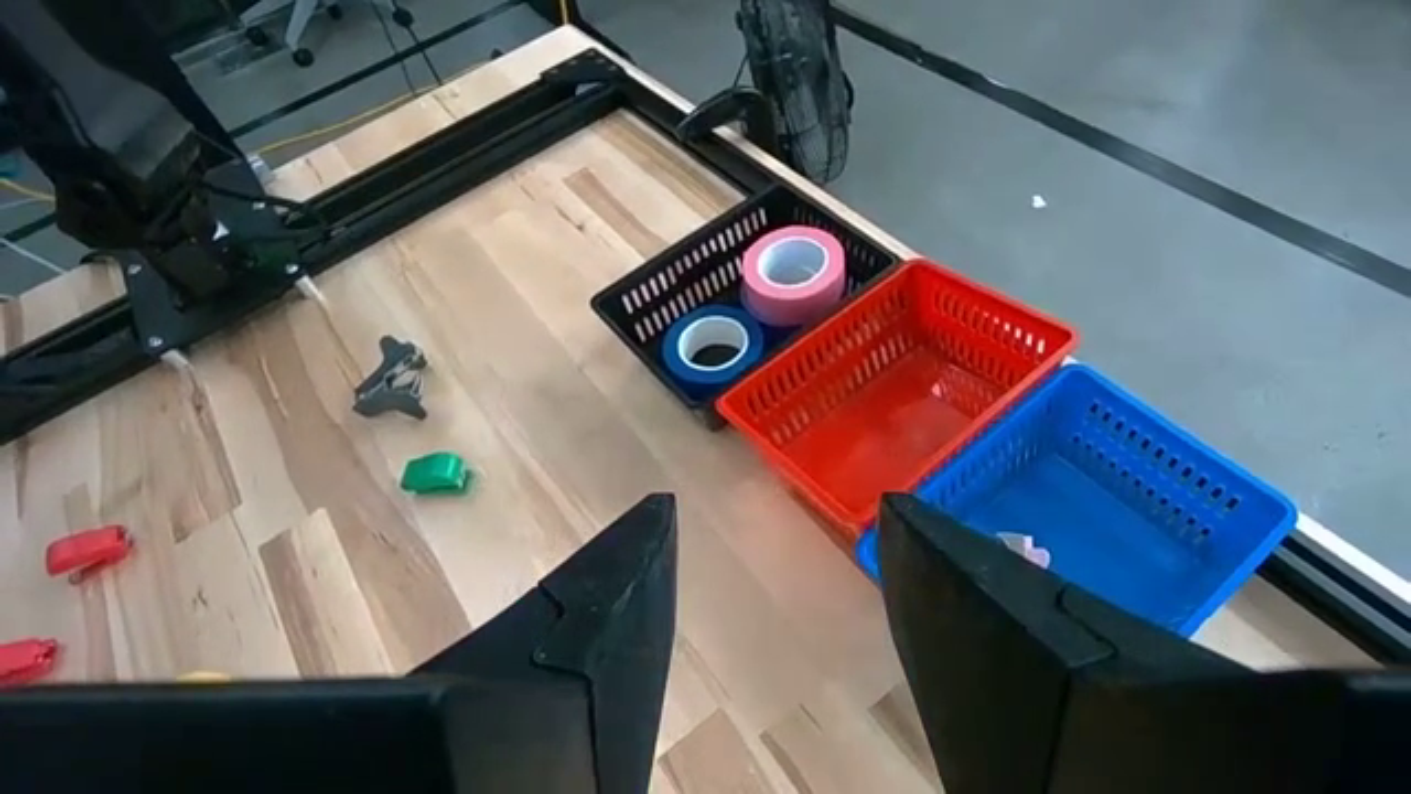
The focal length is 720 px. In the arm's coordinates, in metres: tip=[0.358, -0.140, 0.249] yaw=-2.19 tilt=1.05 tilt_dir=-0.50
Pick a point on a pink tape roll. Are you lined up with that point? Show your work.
Pink tape roll: at (796, 265)
Where the gripper would land, going straight down: below the image
Offset right in the image: about -0.003 m
Offset up in the image: about 0.290 m
Image right, in the arm's axes = (cos(yaw), sin(yaw)) = (cos(-2.19), sin(-2.19)) = (-0.580, -0.814)
Image up, in the arm's axes = (-sin(yaw), cos(yaw)) = (0.814, -0.580)
Move = offset right * image right + offset up * image up = -0.003 * (-0.580, -0.814) + 0.290 * (0.814, -0.580) = (0.238, -0.166) m
Target = tip + move = (0.358, -0.140) + (0.238, -0.166) = (0.596, -0.306) m
Distance to move = sqrt(0.238^2 + (-0.166)^2) = 0.290 m
Lined up (within 0.02 m)? 0.290 >= 0.02, so no
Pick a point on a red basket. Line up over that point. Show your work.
Red basket: at (894, 382)
Where the gripper would land, going straight down: below the image
Offset right in the image: about 0.047 m
Offset up in the image: about 0.223 m
Image right, in the arm's axes = (cos(yaw), sin(yaw)) = (cos(-2.19), sin(-2.19)) = (-0.580, -0.814)
Image up, in the arm's axes = (-sin(yaw), cos(yaw)) = (0.814, -0.580)
Move = offset right * image right + offset up * image up = 0.047 * (-0.580, -0.814) + 0.223 * (0.814, -0.580) = (0.154, -0.168) m
Target = tip + move = (0.358, -0.140) + (0.154, -0.168) = (0.512, -0.308) m
Distance to move = sqrt(0.154^2 + (-0.168)^2) = 0.228 m
Lined up before moving (within 0.02 m)? 0.228 >= 0.02, so no
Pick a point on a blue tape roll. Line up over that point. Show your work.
Blue tape roll: at (717, 323)
Where the gripper would land, going straight down: below the image
Offset right in the image: about -0.056 m
Offset up in the image: about 0.265 m
Image right, in the arm's axes = (cos(yaw), sin(yaw)) = (cos(-2.19), sin(-2.19)) = (-0.580, -0.814)
Image up, in the arm's axes = (-sin(yaw), cos(yaw)) = (0.814, -0.580)
Move = offset right * image right + offset up * image up = -0.056 * (-0.580, -0.814) + 0.265 * (0.814, -0.580) = (0.248, -0.108) m
Target = tip + move = (0.358, -0.140) + (0.248, -0.108) = (0.606, -0.248) m
Distance to move = sqrt(0.248^2 + (-0.108)^2) = 0.270 m
Lined up before moving (within 0.02 m)? 0.270 >= 0.02, so no
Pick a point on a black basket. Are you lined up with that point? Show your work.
Black basket: at (688, 279)
Where the gripper would land, going straight down: below the image
Offset right in the image: about -0.074 m
Offset up in the image: about 0.300 m
Image right, in the arm's axes = (cos(yaw), sin(yaw)) = (cos(-2.19), sin(-2.19)) = (-0.580, -0.814)
Image up, in the arm's axes = (-sin(yaw), cos(yaw)) = (0.814, -0.580)
Move = offset right * image right + offset up * image up = -0.074 * (-0.580, -0.814) + 0.300 * (0.814, -0.580) = (0.287, -0.114) m
Target = tip + move = (0.358, -0.140) + (0.287, -0.114) = (0.645, -0.254) m
Distance to move = sqrt(0.287^2 + (-0.114)^2) = 0.309 m
Lined up (within 0.02 m)? 0.309 >= 0.02, so no
